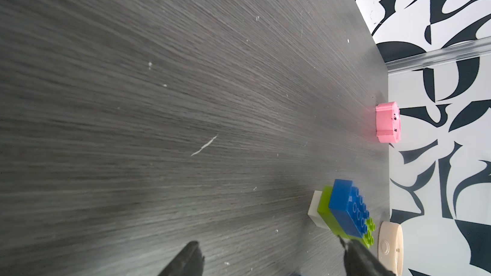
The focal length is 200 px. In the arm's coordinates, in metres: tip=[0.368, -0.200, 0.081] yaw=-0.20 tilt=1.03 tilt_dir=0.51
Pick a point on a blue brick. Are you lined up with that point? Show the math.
Blue brick: at (347, 207)
Where the gripper would land if lowered vertically: (197, 227)
Gap right in the image ≈ 0.125 m
Gap up in the image ≈ 0.000 m
Image right, in the arm's axes = (cos(yaw), sin(yaw)) = (cos(-0.20), sin(-0.20)) = (0.980, -0.199)
Image up, in the arm's axes = (-sin(yaw), cos(yaw)) = (0.199, 0.980)
Move = gap right × image right + gap up × image up = 0.125 × (0.980, -0.199) + 0.000 × (0.199, 0.980) = (0.122, -0.025) m
Target = tip + move = (0.368, -0.200) + (0.122, -0.025) = (0.490, -0.225) m
Distance to move = √(0.122² + (-0.025)²) = 0.125 m
Lined up (within 0.02 m)? 0.125 ≥ 0.02, so no
